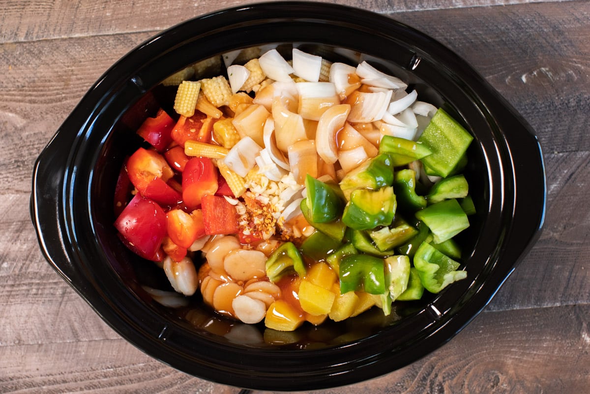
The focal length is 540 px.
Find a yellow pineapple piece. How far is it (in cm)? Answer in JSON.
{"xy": [282, 316], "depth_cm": 39.6}
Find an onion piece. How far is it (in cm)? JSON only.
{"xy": [330, 132], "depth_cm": 39.0}
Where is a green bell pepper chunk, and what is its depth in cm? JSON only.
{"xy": [444, 144], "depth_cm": 38.2}
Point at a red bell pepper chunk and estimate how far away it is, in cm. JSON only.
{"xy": [142, 227], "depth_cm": 39.9}
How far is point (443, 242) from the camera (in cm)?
37.7
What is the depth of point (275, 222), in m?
0.41
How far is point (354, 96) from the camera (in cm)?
40.3
